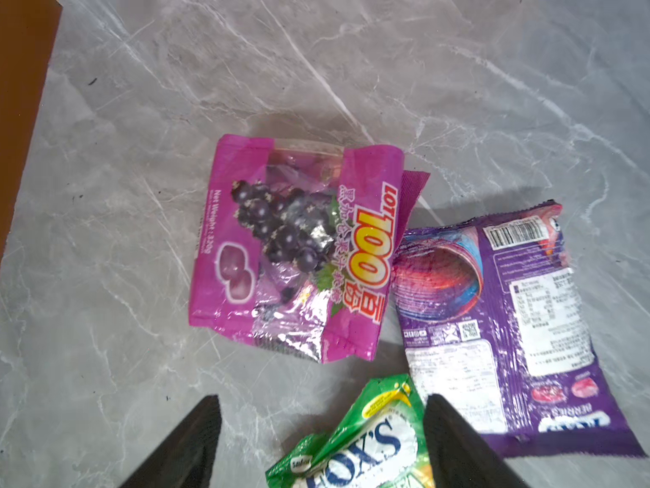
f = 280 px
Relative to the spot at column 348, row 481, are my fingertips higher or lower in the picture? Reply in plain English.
In the picture, the fingertips appear higher than the spot at column 348, row 481.
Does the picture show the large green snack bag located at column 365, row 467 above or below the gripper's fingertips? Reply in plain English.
The large green snack bag located at column 365, row 467 appears below the gripper's fingertips in the picture.
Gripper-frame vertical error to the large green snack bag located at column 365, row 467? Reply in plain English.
Estimate: 126 mm down.
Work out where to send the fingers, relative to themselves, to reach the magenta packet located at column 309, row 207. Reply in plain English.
7 mm to the left, 26 mm up and 120 mm forward, gripper frame.
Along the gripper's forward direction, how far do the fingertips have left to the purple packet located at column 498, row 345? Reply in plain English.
81 mm ahead.
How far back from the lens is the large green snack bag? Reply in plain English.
It's 196 mm away.
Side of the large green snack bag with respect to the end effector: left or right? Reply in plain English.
For the large green snack bag, it's right.
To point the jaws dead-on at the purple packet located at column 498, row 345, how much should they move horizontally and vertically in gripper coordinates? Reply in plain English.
The alignment correction needed for the purple packet located at column 498, row 345 in the end effector's frame is 120 mm to the right and 52 mm down.
